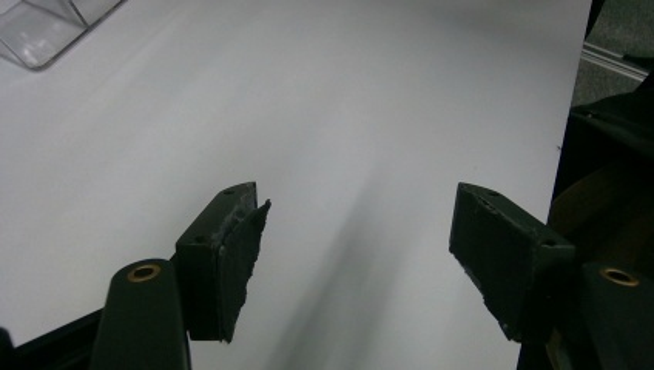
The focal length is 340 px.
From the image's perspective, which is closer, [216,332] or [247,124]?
[216,332]

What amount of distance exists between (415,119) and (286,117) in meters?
0.079

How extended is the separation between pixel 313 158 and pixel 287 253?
0.056 m

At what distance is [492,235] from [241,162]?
13.9 centimetres

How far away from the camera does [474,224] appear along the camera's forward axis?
9.1cm

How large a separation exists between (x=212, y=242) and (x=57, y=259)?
14.4 centimetres

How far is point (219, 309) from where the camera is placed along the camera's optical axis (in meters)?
0.067

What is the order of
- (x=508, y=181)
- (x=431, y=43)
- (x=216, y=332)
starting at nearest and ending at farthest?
(x=216, y=332) < (x=508, y=181) < (x=431, y=43)

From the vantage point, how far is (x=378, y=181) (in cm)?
18.7

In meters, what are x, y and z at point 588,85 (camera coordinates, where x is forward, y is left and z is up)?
(1.146, -0.902, 0.344)

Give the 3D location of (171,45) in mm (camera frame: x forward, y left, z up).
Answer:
(219, 102, 92)

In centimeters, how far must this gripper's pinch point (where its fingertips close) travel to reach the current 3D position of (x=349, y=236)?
6.2

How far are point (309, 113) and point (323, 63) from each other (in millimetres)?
41

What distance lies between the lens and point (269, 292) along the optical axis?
0.159 metres

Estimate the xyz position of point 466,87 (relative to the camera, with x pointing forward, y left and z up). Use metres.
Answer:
(0.219, -0.091, 0.064)

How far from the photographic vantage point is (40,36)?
0.700 ft

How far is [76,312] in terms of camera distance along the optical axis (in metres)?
0.150

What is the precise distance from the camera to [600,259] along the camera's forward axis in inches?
10.34

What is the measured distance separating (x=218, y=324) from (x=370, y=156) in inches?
5.55

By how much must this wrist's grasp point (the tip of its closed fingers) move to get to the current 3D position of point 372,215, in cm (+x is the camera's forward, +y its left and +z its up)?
(6.5, -1.4, -0.8)

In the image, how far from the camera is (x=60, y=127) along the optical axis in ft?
0.620

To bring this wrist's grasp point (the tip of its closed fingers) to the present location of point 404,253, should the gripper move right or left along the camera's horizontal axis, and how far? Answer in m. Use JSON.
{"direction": "right", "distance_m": 0.030}

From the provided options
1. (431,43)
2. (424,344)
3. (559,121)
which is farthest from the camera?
(431,43)

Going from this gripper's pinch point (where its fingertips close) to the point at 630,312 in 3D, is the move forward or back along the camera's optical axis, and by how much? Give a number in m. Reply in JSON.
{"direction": "back", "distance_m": 0.058}

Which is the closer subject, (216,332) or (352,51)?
(216,332)

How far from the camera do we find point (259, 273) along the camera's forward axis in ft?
0.531

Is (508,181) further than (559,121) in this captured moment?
No
